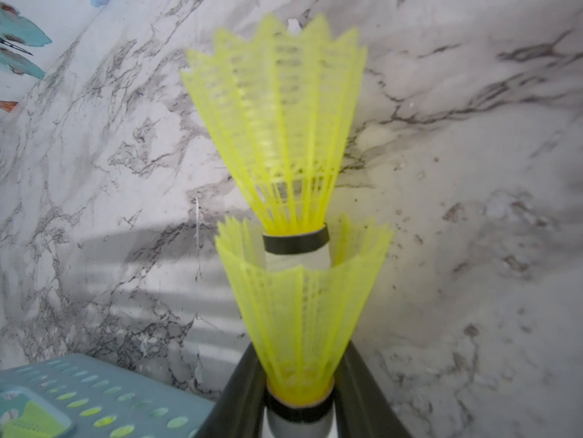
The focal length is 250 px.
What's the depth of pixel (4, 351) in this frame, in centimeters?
30.0 centimeters
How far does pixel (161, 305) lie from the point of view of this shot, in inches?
6.3 inches
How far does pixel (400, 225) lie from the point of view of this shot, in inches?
3.7 inches
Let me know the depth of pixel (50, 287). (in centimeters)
25.0 centimeters
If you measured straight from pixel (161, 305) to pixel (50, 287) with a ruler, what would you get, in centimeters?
18.3 centimeters
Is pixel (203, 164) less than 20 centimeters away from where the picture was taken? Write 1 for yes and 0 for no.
1
